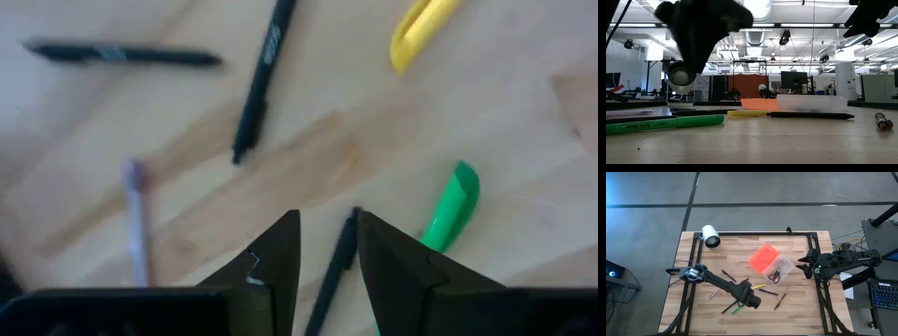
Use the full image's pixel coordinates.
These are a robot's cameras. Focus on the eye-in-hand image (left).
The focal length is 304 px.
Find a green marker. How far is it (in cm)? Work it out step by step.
Pixel: (451, 206)
Edge pixels: (439, 201), (471, 216)
Apparent size = sqrt((471 - 439)**2 + (216 - 201)**2) = 35 px
Actual size ~ 2.2 cm
Distance from the camera = focal length * actual size / apparent size = 304 * 2.2 / 35 = 19.1 cm
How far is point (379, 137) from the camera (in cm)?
19.1
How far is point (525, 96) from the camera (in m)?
0.170
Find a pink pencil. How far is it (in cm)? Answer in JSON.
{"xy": [137, 213], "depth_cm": 24.3}
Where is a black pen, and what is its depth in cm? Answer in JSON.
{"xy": [333, 270], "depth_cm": 21.3}
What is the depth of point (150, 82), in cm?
21.5
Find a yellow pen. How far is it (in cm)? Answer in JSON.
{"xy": [421, 26], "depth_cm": 16.5}
